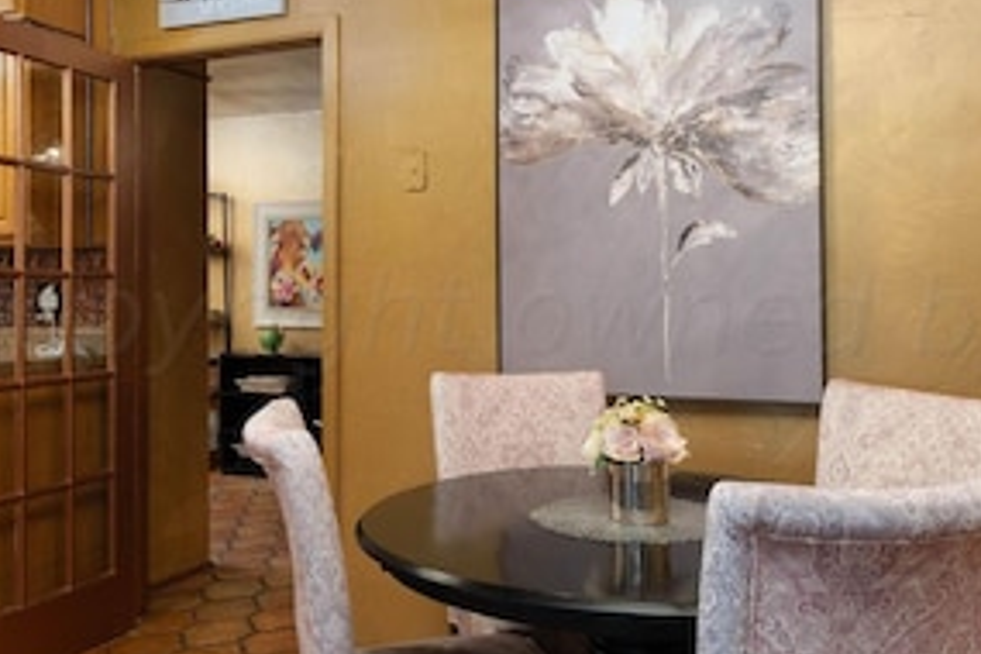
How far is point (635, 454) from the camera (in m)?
1.775
